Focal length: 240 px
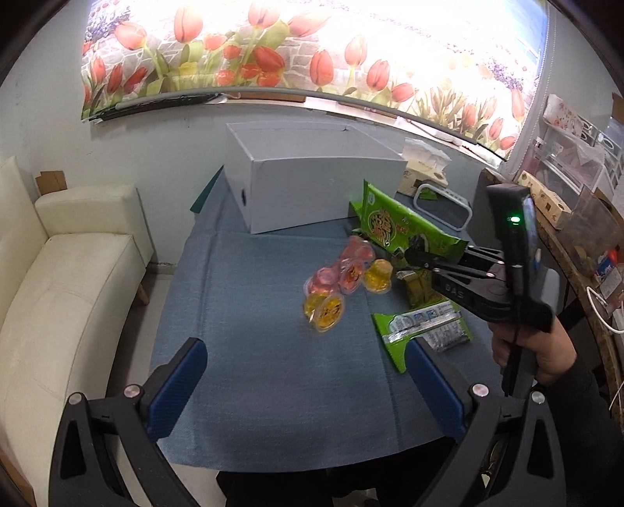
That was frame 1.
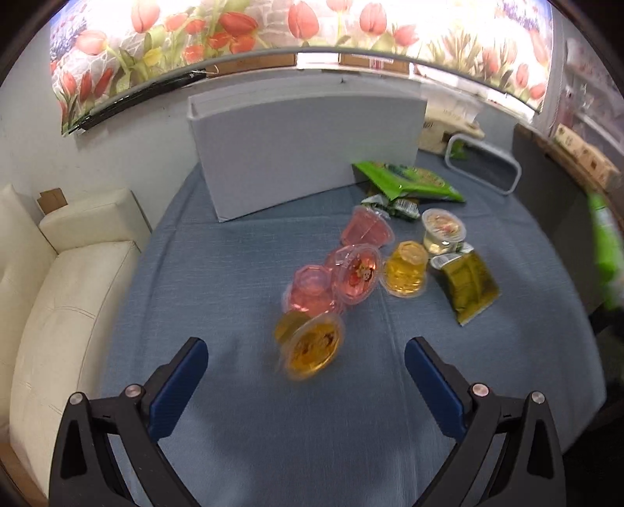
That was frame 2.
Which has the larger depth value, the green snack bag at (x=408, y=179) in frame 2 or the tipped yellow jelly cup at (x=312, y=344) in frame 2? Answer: It would be the green snack bag.
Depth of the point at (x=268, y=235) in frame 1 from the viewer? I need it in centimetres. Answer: Its depth is about 35.7 centimetres.
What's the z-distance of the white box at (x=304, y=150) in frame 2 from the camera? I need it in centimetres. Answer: Roughly 22.3 centimetres.
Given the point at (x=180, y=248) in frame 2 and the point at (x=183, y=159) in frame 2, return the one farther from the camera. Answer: The point at (x=183, y=159) in frame 2, it's more distant.
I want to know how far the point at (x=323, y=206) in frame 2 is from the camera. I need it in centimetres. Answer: Roughly 25.9 centimetres.
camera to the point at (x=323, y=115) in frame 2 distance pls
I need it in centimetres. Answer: About 19.9 centimetres from the camera.
